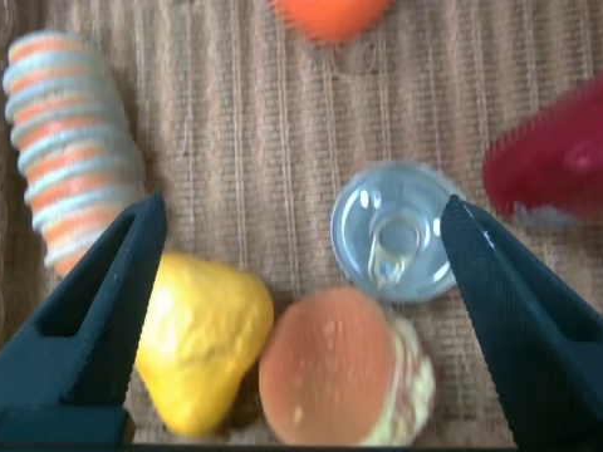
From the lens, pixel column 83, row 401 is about 68 mm away.
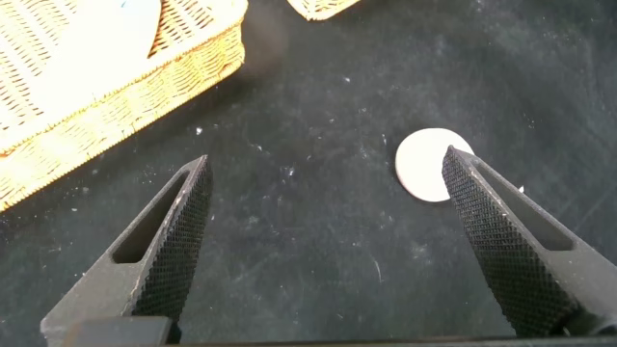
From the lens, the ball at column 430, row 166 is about 296 mm away.
